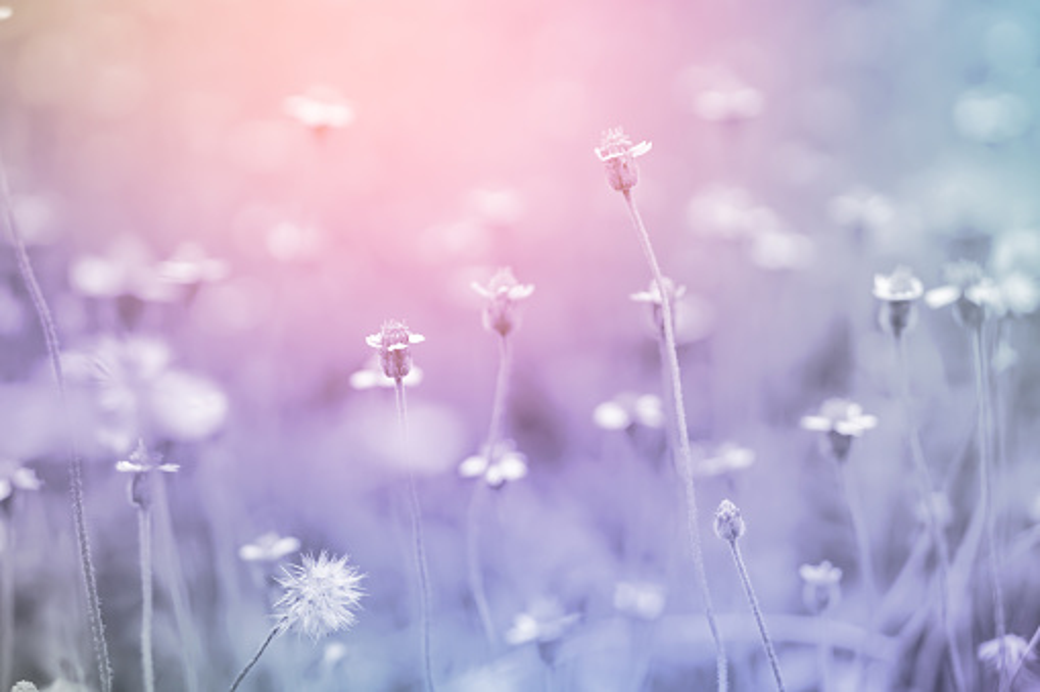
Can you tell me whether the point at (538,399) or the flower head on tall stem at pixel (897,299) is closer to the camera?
the flower head on tall stem at pixel (897,299)

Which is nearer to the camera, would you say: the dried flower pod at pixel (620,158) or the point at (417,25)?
the dried flower pod at pixel (620,158)

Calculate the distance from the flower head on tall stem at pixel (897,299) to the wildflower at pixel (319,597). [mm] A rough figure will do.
around 154 millimeters

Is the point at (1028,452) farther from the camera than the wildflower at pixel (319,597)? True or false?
true

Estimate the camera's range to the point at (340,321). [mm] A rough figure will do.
around 458 millimeters

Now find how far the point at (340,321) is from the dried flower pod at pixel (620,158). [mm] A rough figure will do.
around 166 millimeters

